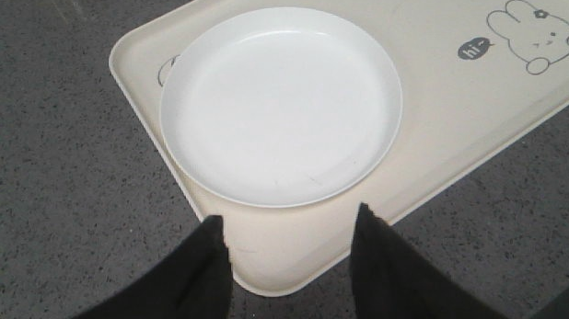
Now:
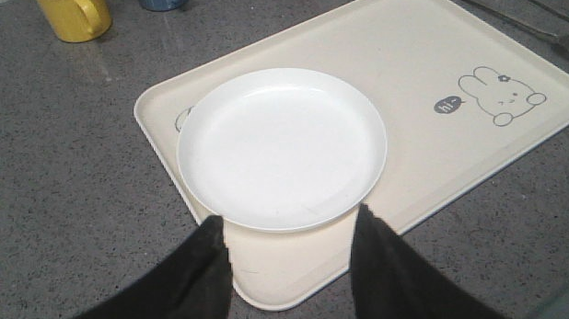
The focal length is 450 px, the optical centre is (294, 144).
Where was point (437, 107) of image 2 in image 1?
[461, 51]
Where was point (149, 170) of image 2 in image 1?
[131, 133]
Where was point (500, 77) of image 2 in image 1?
[536, 13]
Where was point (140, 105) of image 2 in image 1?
[115, 56]
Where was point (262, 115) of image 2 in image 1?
[257, 65]
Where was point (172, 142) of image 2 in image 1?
[155, 99]
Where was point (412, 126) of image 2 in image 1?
[431, 75]
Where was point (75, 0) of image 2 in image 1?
out of view
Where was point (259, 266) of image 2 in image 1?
[257, 244]
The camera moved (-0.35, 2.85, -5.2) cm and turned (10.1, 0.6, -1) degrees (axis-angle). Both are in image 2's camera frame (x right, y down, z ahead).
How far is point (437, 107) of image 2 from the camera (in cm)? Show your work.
Match in image 1: (461, 51)
Lens distortion: small
With the camera's turn undone = (461, 51) rotated by (-10.1, -0.6, 1) degrees = (453, 135)
Parallax in y = 135 - 107 = 28 px
Pixels from centre = 135 - 144 = -9 px
Depth = (focal length * move down - pixels from centre * move ahead) / parallax = (450 * 2.85 - (-9) * (-5.2)) / 28 = (1282.5 - 46.8) / 28 = 1235.7 / 28 = 44.1 cm
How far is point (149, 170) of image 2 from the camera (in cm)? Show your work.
Match in image 1: (131, 133)
Lens distortion: small
With the camera's turn undone = (131, 133) rotated by (-10.1, -0.6, 1) degrees = (123, 210)
Parallax in y = 210 - 170 = 40 px
Pixels from centre = 210 - 144 = 66 px
Depth = (focal length * move down - pixels from centre * move ahead) / parallax = (450 * 2.85 - 66 * (-5.2)) / 40 = (1282.5 - (-343.2)) / 40 = 1625.7 / 40 = 40.6 cm
